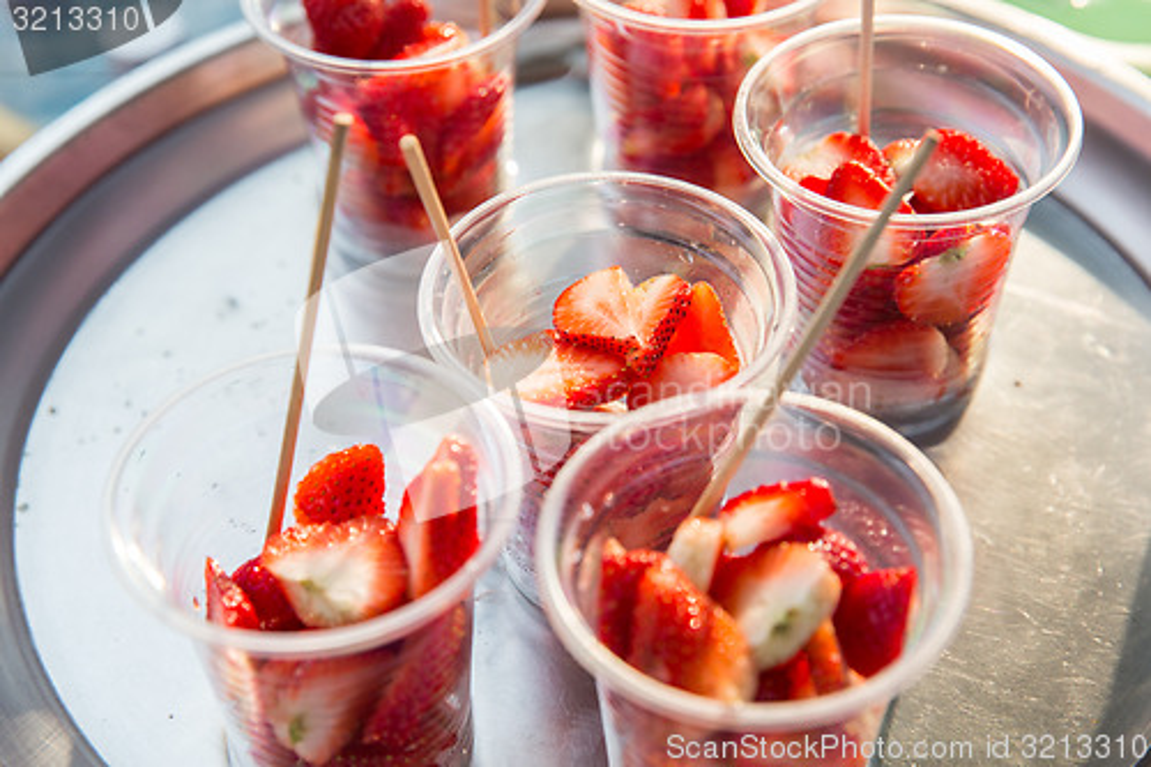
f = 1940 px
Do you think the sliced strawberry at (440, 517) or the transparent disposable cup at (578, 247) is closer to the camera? The sliced strawberry is nearer the lens.
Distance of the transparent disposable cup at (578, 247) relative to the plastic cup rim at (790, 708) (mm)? Straight line: 153 millimetres.
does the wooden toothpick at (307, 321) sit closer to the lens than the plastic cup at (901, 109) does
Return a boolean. true
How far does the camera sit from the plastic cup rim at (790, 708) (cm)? Maybe 31.2 centimetres.
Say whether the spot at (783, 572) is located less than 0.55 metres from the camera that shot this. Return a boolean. true
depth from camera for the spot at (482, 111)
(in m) About 0.470 metres from the camera.
